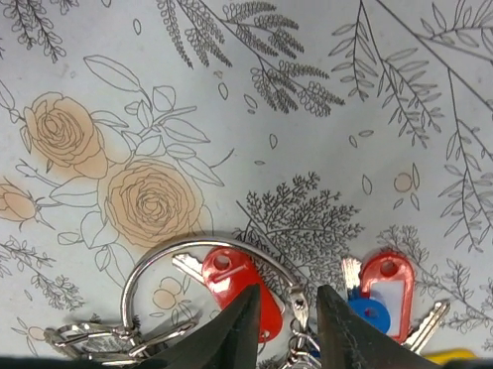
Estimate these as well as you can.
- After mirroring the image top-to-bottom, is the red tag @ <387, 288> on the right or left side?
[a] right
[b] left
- [a] right
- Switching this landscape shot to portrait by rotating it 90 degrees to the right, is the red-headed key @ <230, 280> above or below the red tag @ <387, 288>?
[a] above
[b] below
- [a] above
